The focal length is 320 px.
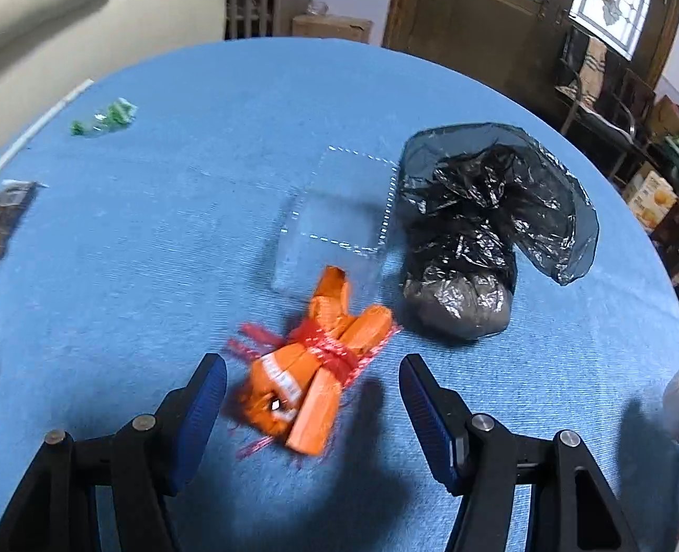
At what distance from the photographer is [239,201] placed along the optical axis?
19.0cm

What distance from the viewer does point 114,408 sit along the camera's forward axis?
0.109 m

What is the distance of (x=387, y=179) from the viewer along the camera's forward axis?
22.4 centimetres

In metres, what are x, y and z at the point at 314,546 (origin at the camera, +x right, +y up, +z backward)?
(-0.007, -0.108, -0.094)

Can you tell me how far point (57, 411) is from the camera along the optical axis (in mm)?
99

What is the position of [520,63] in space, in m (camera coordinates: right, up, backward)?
(1.396, 1.569, -1.725)

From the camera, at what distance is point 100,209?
17.1 cm

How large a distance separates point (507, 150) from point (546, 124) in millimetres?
412

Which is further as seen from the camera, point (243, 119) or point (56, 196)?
point (243, 119)

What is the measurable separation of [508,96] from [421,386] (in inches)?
106.96

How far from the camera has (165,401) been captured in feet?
0.255

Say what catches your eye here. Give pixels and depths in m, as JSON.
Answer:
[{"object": "desk", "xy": [153, 232], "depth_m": 0.167}, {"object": "crumpled orange wrapper", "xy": [311, 373], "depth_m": 0.116}]

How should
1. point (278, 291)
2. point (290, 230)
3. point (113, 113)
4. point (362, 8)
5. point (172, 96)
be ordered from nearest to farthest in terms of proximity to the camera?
point (278, 291) < point (290, 230) < point (113, 113) < point (172, 96) < point (362, 8)

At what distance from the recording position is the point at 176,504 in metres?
0.093

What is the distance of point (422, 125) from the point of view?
0.287 m

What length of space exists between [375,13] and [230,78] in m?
2.194

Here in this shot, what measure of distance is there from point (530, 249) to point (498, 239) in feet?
0.056
